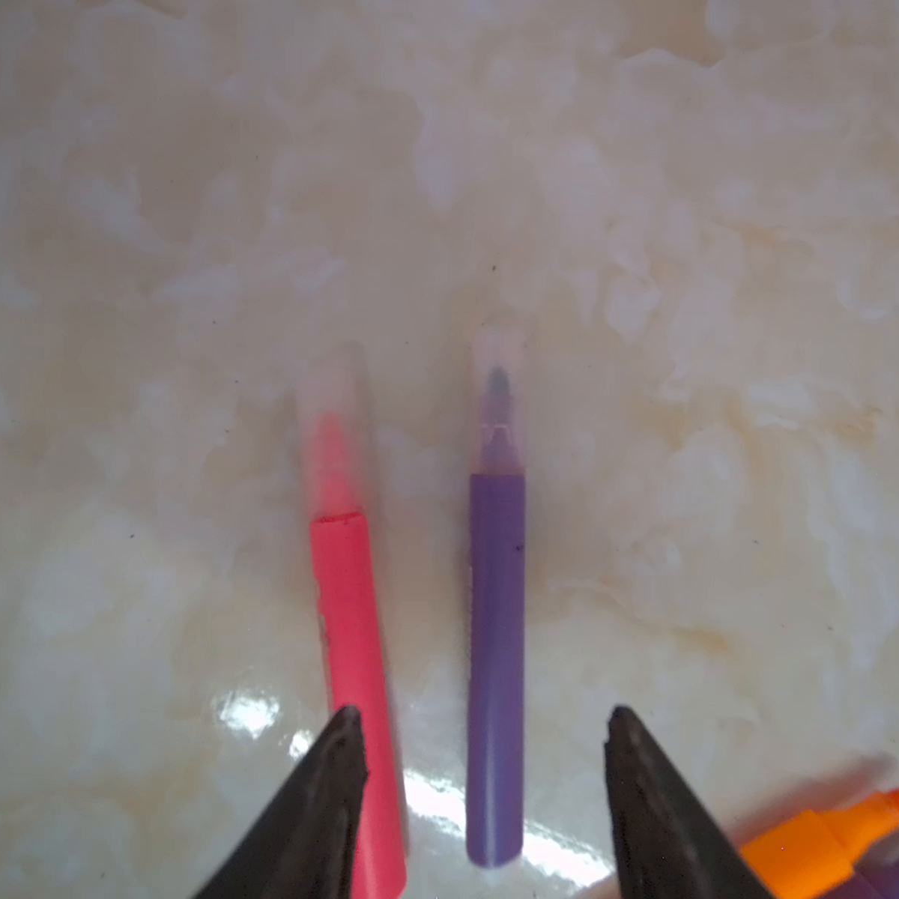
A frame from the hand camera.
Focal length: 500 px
Please report the distance between the fingertips and the orange pen at 327,398.
9cm
how far in front of the tool tip is the purple pen at 497,473, along the approach
6cm
In the wrist camera image, what side-to-side and up-down translation aligns the tool tip with the purple pen at 497,473?
right 1cm / up 2cm
